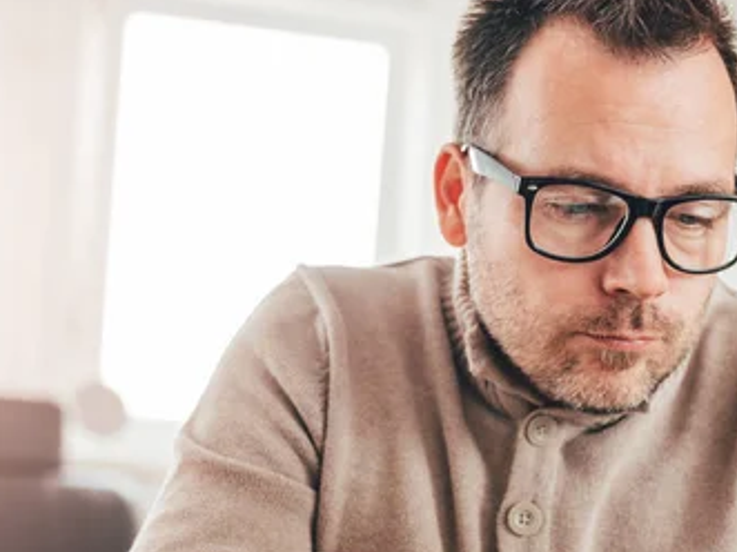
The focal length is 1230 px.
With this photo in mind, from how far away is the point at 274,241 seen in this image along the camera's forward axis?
499cm

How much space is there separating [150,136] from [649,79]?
3.91 metres

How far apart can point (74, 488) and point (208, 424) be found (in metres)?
2.11

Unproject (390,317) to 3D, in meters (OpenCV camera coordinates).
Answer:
(0.02, 0.04, 1.30)

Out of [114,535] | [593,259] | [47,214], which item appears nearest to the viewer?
[593,259]

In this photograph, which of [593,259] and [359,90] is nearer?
[593,259]

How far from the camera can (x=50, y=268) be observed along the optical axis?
4.70 m

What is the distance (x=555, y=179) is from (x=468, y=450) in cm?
28

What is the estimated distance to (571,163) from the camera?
3.76 feet

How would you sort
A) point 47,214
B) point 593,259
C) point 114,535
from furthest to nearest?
point 47,214 → point 114,535 → point 593,259

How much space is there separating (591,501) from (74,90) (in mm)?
3932

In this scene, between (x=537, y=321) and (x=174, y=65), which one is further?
(x=174, y=65)

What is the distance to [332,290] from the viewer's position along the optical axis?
1320 millimetres

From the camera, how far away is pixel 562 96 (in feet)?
3.83

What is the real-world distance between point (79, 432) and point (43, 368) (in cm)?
28

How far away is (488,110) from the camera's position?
1271 millimetres

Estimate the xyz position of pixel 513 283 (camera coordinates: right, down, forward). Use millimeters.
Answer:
(142, 8, 1201)

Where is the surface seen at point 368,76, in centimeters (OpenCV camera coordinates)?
(0, -83, 518)

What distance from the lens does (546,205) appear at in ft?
3.83

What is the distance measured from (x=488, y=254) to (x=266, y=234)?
3.78 m

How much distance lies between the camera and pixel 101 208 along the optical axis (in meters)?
4.80

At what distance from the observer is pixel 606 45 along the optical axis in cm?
117

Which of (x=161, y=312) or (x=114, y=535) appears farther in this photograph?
(x=161, y=312)
